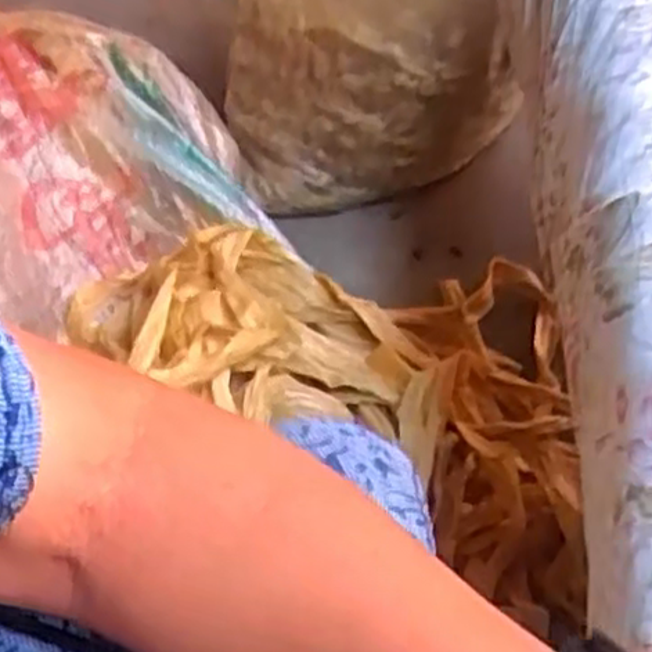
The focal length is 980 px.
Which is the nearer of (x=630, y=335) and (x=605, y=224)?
(x=630, y=335)

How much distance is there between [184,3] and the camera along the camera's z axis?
4.596ft

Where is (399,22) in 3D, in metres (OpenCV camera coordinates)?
(0.072, -0.295, 0.954)

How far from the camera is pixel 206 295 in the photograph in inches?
32.62

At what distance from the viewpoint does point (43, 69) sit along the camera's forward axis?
885 millimetres

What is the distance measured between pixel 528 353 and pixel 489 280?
0.083 metres

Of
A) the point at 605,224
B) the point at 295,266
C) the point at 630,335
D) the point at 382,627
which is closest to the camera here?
the point at 382,627

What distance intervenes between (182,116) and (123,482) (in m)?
0.728

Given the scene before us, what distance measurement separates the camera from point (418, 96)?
978 millimetres

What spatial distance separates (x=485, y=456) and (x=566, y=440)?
0.096 meters

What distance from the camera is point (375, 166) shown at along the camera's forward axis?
101.7cm

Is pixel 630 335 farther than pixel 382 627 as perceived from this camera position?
Yes

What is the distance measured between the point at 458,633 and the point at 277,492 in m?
0.060

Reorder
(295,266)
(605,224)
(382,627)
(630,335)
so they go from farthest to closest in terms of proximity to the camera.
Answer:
(295,266), (605,224), (630,335), (382,627)

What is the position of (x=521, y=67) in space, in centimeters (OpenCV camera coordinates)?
(19.9, -26.4, 99.6)

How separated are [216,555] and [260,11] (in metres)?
0.818

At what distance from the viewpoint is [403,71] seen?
962 millimetres

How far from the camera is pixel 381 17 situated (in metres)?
0.955

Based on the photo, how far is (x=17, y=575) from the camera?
0.892 feet

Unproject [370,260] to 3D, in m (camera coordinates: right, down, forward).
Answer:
(0.048, -0.071, 1.068)

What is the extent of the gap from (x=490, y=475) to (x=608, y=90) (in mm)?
301

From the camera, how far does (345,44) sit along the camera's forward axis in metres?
0.964
